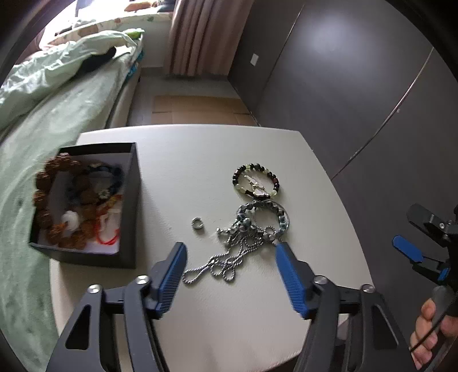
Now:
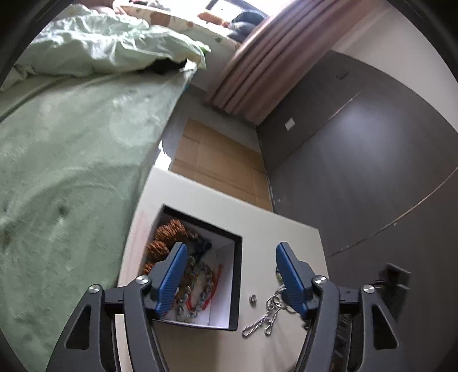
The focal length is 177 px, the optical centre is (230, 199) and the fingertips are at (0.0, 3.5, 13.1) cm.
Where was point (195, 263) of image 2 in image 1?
[109, 195]
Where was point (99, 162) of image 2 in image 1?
[41, 155]
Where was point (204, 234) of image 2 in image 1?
[111, 161]
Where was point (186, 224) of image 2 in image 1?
[85, 158]
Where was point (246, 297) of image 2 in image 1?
[188, 223]
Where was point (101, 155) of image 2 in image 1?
[42, 149]
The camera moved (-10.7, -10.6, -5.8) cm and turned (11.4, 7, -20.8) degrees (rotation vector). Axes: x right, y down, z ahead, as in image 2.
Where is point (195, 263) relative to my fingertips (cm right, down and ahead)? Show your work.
In image 1: (109, 195)
Lens distortion: too large to triangulate
Depth ≈ 20.7 cm
Right of the camera ≈ -4.4 cm
Down from the camera ≈ 8.0 cm
From the fingertips = (right, down, depth) - fingertips = (-4.4, 8.0, 20.7) - (0.0, 3.5, 13.1) = (-4.4, 4.5, 7.6) cm
Would closing now pinch that exact spot? no
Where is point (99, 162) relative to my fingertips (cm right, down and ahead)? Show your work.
In image 1: (41, 155)
Lens distortion: too large to triangulate
Depth ≈ 20.2 cm
Right of the camera ≈ -19.1 cm
Down from the camera ≈ -5.3 cm
From the fingertips = (right, down, depth) - fingertips = (-19.1, -5.3, 20.2) - (0.0, 3.5, 13.1) = (-19.1, -8.8, 7.1) cm
Would closing now pinch that exact spot? no
